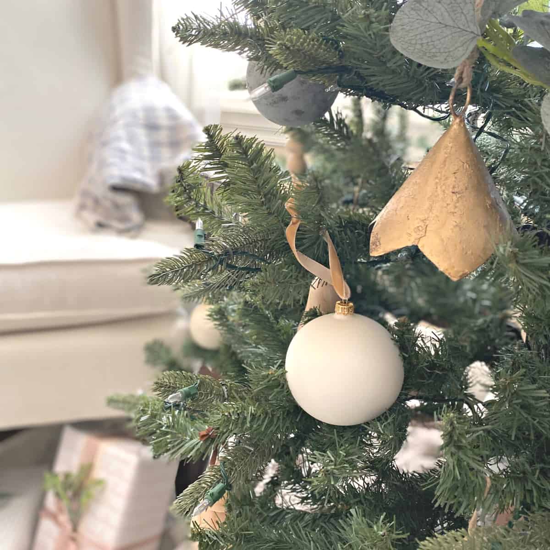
Between the greenery sprig on gift and the gold bell ornament at pixel x=446, y=206, the one that comes first in depth is the gold bell ornament.
Seen from the camera, of the round silver ornament at pixel x=290, y=98 and the spot at x=541, y=78 the further one is the round silver ornament at pixel x=290, y=98.
Measured from the camera, the farther of the spot at x=65, y=33 and the spot at x=316, y=386 is the spot at x=65, y=33.
Measured from the camera, the white ball ornament at pixel x=343, y=368 is 622 mm away.
